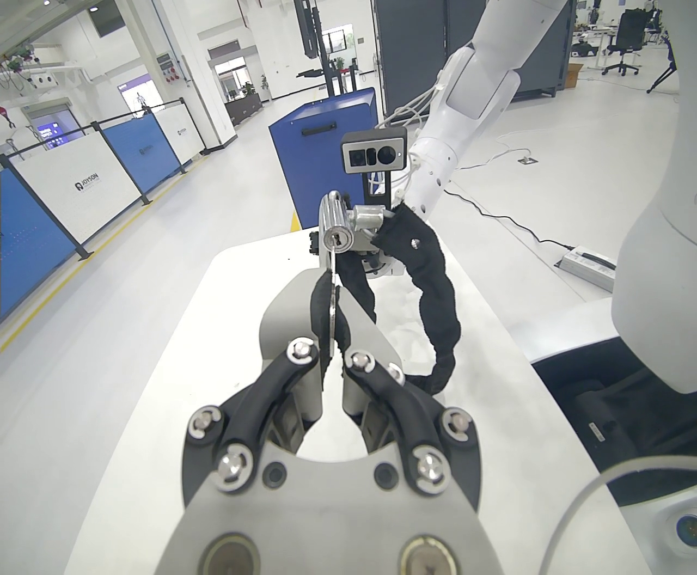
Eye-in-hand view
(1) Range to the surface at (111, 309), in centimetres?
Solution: Approximately 189.6 cm
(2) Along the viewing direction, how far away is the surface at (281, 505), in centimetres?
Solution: Approximately 5.3 cm
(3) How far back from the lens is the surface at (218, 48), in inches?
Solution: Approximately 209.9 in
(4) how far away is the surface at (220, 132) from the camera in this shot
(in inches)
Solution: Approximately 205.5 in
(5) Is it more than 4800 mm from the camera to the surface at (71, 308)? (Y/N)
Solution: N
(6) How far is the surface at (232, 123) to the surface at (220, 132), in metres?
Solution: Approximately 0.966 m
